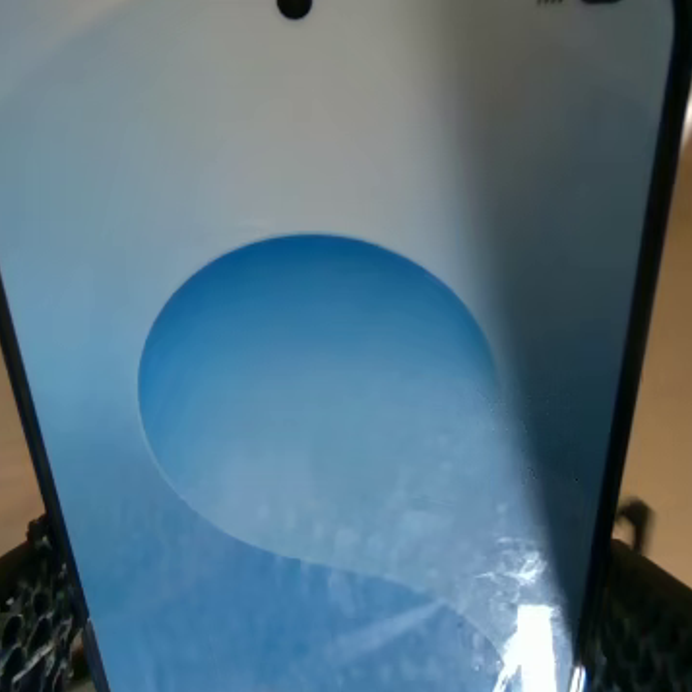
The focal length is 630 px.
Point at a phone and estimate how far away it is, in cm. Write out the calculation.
Location: (316, 198)
Edges: (2, 346), (642, 346)
Size in the image = 642 − 2 = 640 px
Actual size ≈ 7.6 cm
Depth = focal length × actual size ÷ size in the image = 630 × 7.6 ÷ 640 = 7.5 cm
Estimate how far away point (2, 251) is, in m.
0.07
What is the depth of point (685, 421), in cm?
82.2
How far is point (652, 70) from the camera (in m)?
0.06
